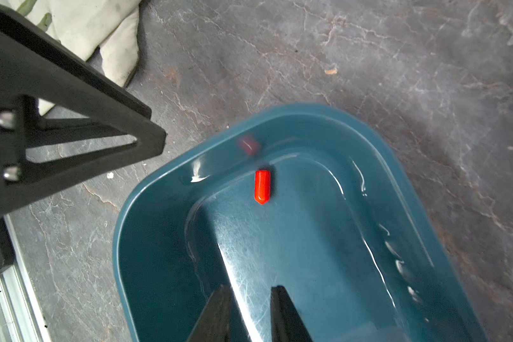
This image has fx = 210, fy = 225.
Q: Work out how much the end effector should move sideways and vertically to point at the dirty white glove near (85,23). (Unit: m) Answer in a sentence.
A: I'd say 0.16 m left and 0.12 m up.
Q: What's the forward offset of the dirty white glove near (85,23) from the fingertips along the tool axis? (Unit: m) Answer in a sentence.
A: I'd say 0.19 m.
